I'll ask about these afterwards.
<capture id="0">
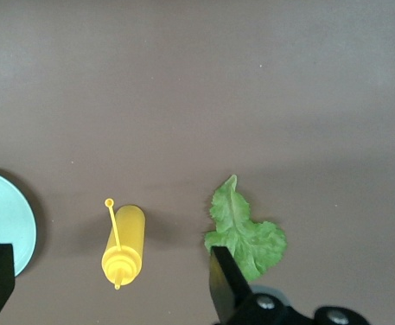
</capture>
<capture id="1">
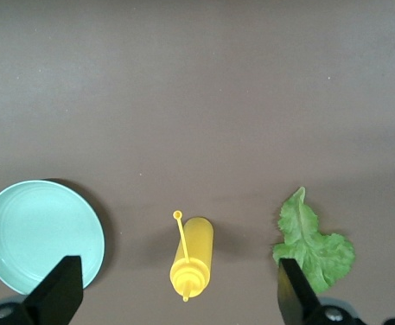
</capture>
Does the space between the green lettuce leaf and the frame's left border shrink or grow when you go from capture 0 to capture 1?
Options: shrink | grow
grow
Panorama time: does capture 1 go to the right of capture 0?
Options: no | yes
no
